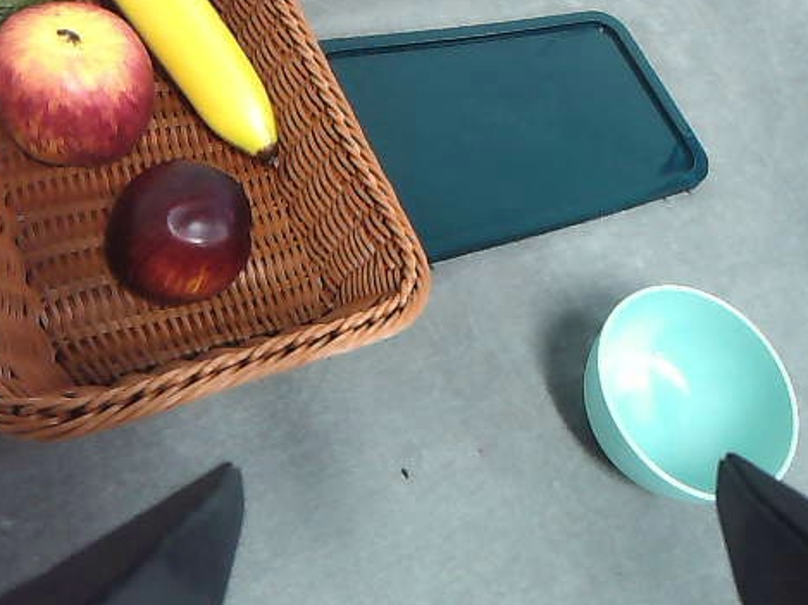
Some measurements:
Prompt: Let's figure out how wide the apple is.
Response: 69mm

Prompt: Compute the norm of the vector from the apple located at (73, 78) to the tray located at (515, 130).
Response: 271mm

